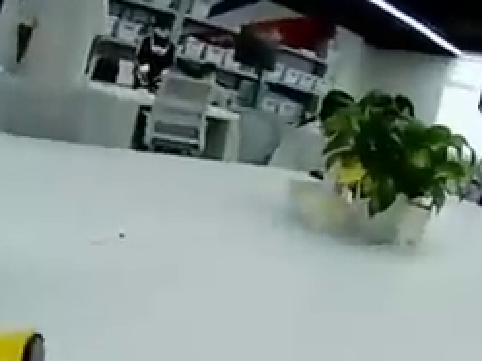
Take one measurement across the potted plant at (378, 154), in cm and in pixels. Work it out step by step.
Real size ≈ 32.1 cm
Opposite edges: (334, 113), (437, 208)
Apparent size = √((437 − 334)² + (208 − 113)²) = 140 px
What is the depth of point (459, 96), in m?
5.567
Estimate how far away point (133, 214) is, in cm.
69.6
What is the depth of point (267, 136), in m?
2.908
